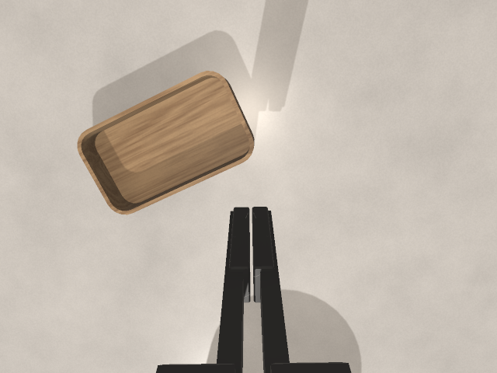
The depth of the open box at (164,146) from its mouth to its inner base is 1.4 cm.
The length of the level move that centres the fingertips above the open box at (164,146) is 4.8 cm.
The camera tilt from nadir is 13°.
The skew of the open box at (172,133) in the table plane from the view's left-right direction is 25°.
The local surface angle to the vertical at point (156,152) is 90°.
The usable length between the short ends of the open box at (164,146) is 7.2 cm.
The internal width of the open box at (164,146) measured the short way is 3.9 cm.
